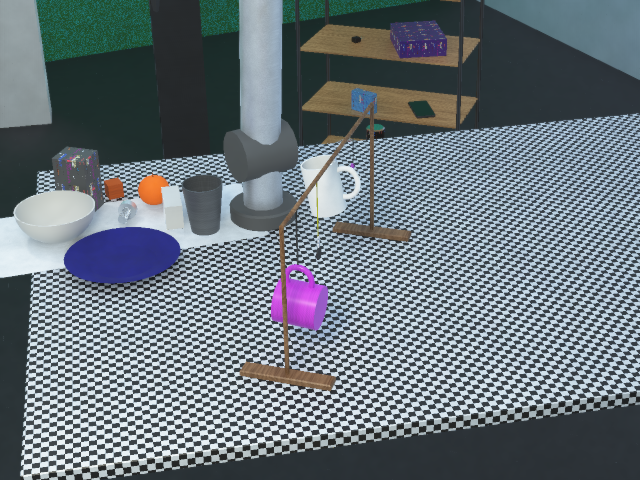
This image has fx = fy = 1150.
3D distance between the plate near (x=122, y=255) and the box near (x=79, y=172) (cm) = 24
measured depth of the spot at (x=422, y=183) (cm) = 257
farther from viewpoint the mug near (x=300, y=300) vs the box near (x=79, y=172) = box
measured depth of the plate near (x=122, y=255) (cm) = 230
